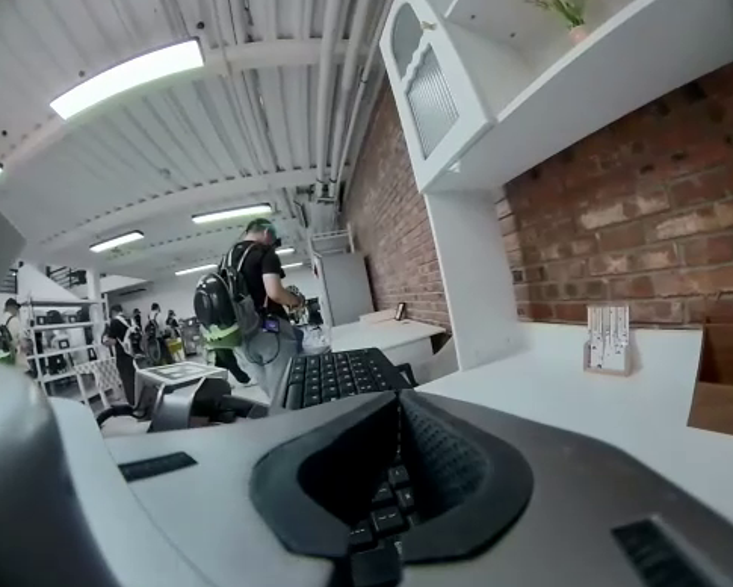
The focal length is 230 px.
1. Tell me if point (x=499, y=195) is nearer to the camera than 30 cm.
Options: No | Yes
No
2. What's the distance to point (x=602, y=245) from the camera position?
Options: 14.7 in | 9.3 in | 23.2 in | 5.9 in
14.7 in
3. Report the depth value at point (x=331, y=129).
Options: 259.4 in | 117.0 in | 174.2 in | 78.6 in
78.6 in
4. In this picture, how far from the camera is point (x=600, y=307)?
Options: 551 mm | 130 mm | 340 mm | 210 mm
340 mm
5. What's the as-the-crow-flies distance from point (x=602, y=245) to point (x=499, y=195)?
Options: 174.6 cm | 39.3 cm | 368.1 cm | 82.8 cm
39.3 cm
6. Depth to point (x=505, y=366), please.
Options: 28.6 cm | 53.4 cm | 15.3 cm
53.4 cm
